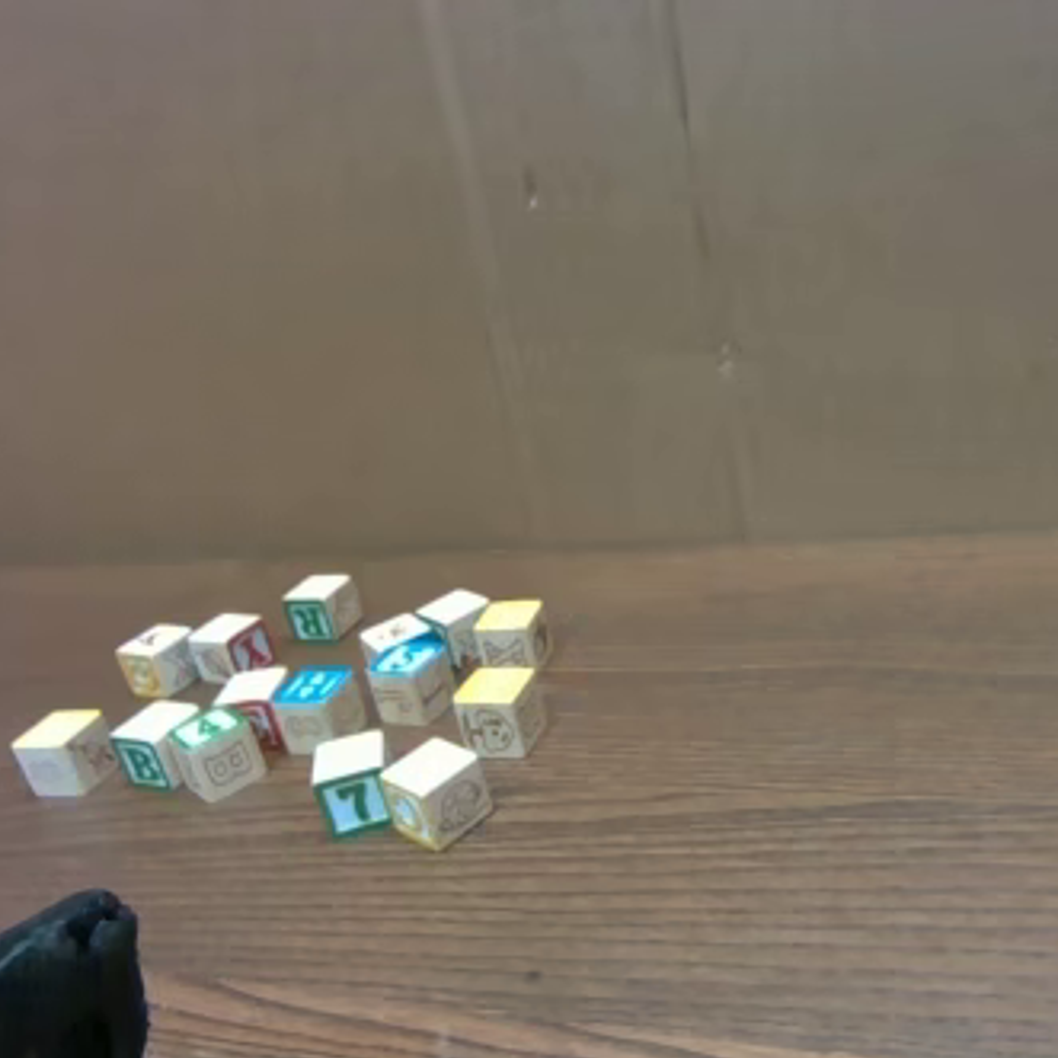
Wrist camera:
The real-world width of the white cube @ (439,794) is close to 4 cm.
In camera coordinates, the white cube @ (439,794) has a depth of 41 cm.
